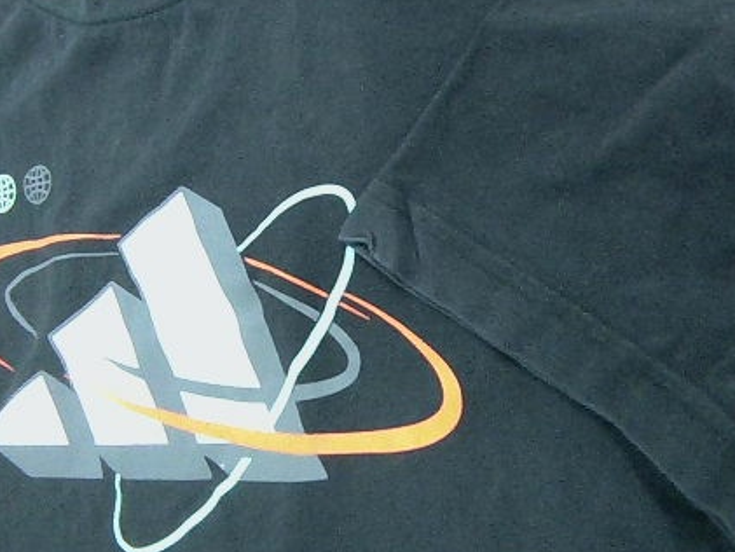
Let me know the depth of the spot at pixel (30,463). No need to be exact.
About 14 inches from the camera.
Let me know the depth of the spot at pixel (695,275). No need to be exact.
About 9 inches from the camera.
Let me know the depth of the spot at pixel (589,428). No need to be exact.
About 10 inches from the camera.
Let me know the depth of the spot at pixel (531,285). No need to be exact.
About 10 inches from the camera.
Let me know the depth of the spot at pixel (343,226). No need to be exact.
About 11 inches from the camera.
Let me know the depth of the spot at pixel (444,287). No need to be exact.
About 10 inches from the camera.
